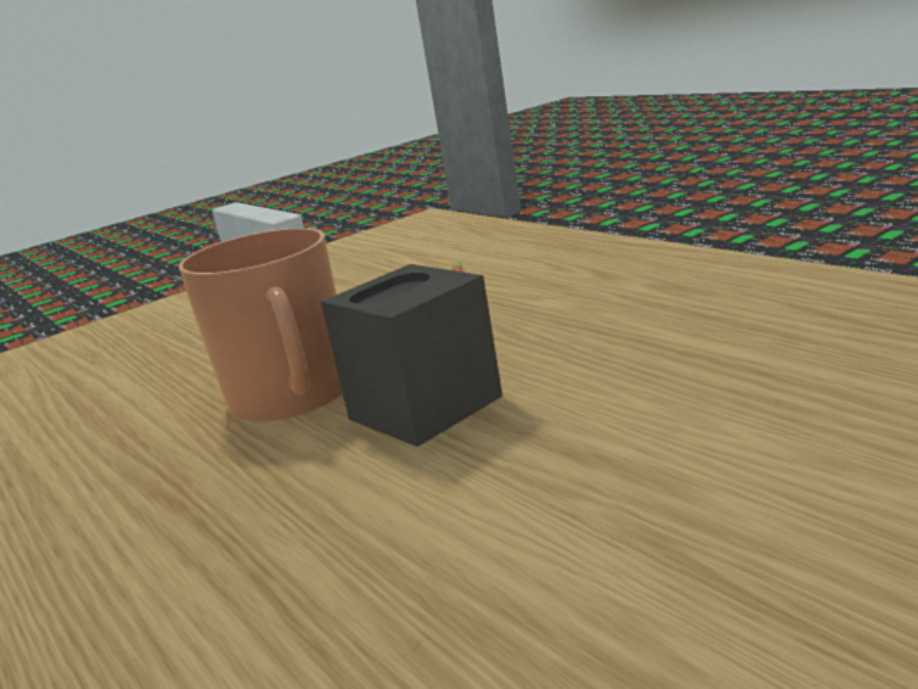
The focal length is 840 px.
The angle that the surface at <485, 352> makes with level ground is 90°.
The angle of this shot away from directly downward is 68°.
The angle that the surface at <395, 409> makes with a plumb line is 0°.
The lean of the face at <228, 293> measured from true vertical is 1°.
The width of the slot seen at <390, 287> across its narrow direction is 2.8 centimeters.
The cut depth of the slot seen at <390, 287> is 0.5 centimeters.
